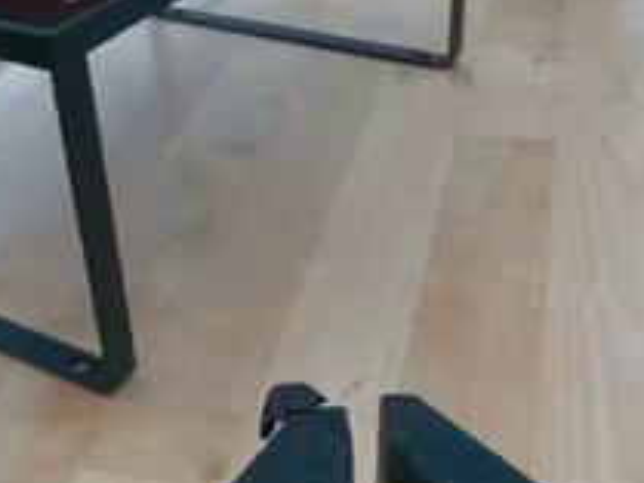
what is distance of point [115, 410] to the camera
34.4 cm

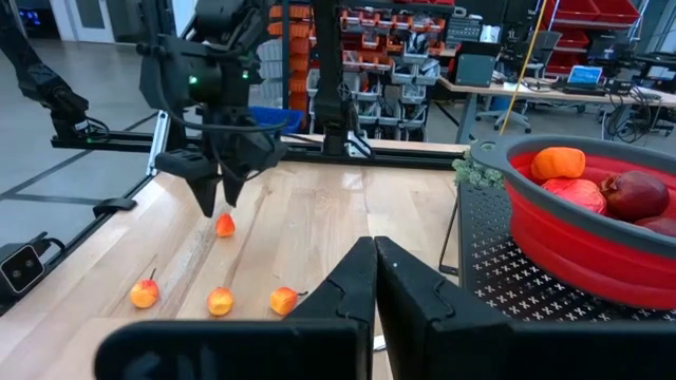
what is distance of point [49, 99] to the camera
70.9 cm

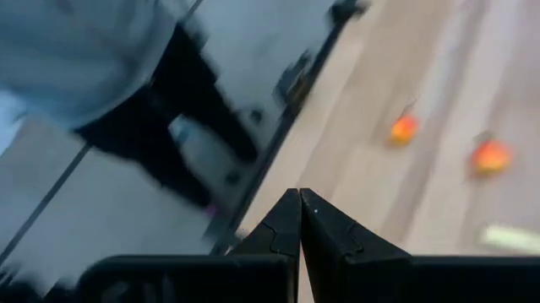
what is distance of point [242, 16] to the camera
179.7 cm

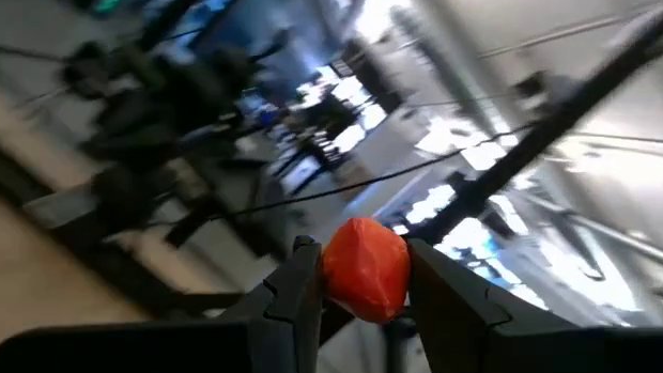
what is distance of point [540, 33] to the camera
266.4 cm

